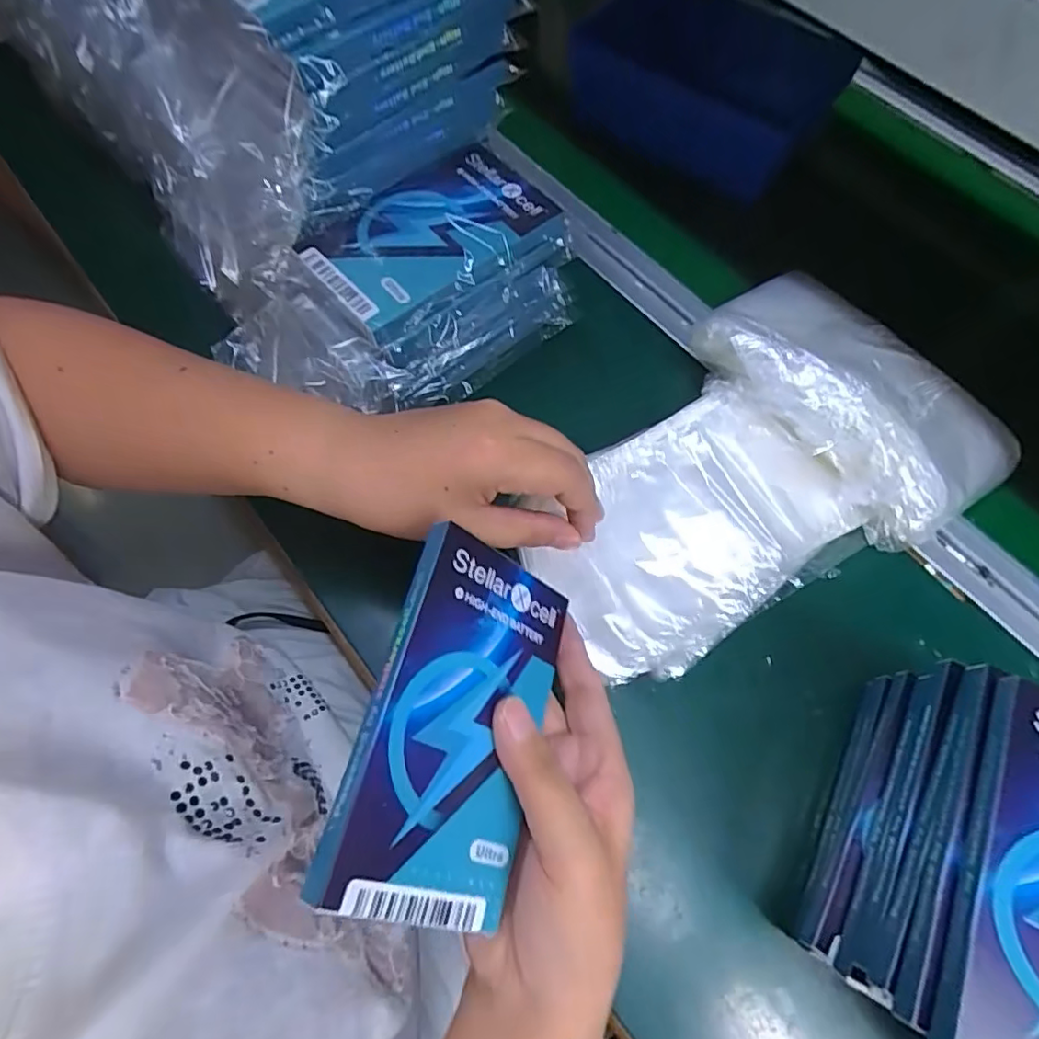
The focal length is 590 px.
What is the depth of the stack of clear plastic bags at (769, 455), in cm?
34.0
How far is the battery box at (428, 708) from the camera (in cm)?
22.1
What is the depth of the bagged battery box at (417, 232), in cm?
32.2
